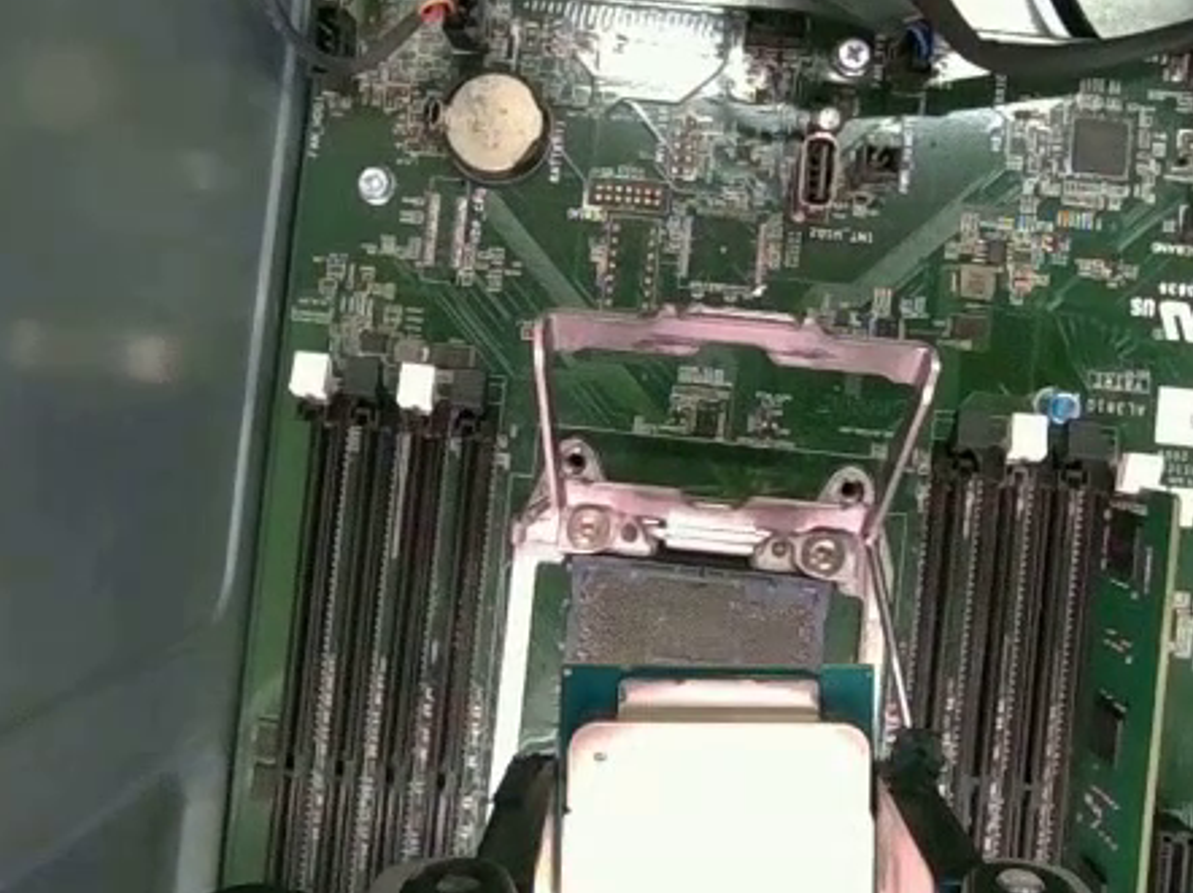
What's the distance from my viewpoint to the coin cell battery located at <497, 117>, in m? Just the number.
0.217

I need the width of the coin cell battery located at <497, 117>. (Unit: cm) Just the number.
2.0

